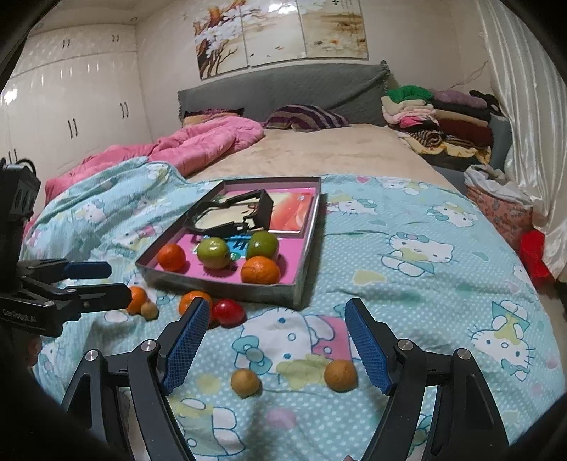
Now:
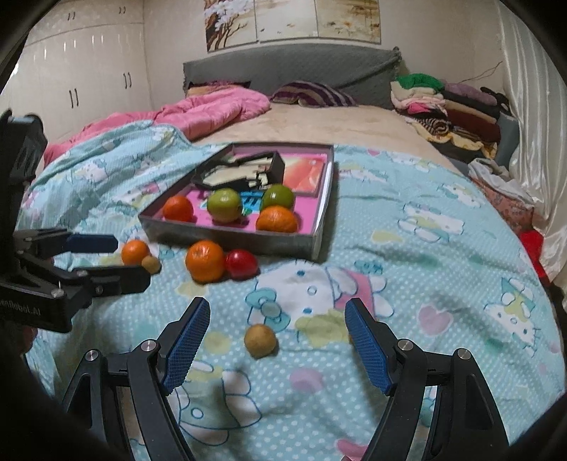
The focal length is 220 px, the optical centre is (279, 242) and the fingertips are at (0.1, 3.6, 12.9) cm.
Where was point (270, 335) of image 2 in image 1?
[253, 379]
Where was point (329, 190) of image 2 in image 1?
[313, 230]
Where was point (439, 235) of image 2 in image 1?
[423, 268]
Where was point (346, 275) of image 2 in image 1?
[323, 322]
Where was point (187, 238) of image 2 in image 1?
[180, 285]
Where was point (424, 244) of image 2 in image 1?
[407, 280]
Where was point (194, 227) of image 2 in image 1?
[186, 277]
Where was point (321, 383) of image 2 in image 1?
[294, 422]
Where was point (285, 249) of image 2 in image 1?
[268, 296]
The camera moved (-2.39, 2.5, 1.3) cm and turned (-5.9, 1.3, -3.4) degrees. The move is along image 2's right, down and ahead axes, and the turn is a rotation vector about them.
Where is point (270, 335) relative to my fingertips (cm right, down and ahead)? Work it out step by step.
In image 1: (253, 379)
Lens distortion: too large to triangulate
Depth by eye ≈ 14.4 cm
Right of the camera ≈ -0.7 cm
Down from the camera ≈ 6.5 cm
Offset = (right, down, depth) - fingertips = (-0.7, 6.5, 14.4) - (0.1, 3.6, 12.9) = (-0.8, 2.9, 1.5) cm
Would the fingertips close on that exact spot? no
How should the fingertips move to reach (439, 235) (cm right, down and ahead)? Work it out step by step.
In image 1: (423, 268)
Lens distortion: too large to triangulate
Depth by eye ≈ 20.4 cm
Right of the camera ≈ 18.4 cm
Down from the camera ≈ -0.9 cm
Offset = (right, down, depth) - fingertips = (18.4, -0.9, 20.4) - (0.1, 3.6, 12.9) = (18.3, -4.5, 7.5) cm
Would the fingertips close on that exact spot? no
